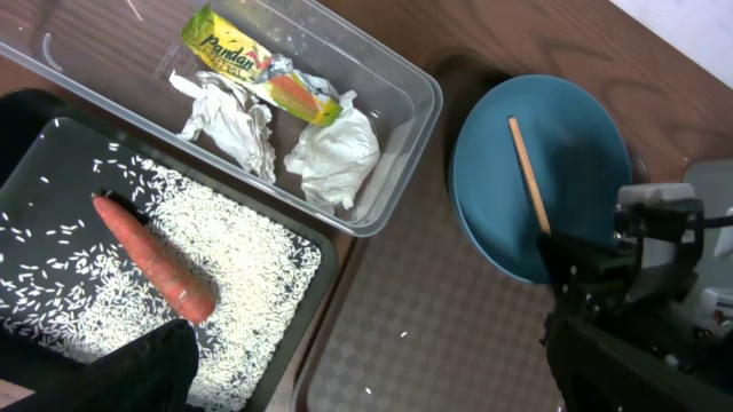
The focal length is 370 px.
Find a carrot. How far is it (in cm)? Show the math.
Location: (176, 284)
Edges: (93, 201), (208, 316)
Apparent size = sqrt((208 - 93)^2 + (316 - 201)^2) = 163 px
Real size: about 12.8 cm
Depth = focal length * real size / apparent size = 370 * 12.8 / 163 = 29.1 cm
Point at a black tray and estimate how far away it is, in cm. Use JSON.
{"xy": [34, 110], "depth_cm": 27.7}
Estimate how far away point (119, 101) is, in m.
0.311
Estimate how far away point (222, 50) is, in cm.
30.6
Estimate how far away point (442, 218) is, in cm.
37.9
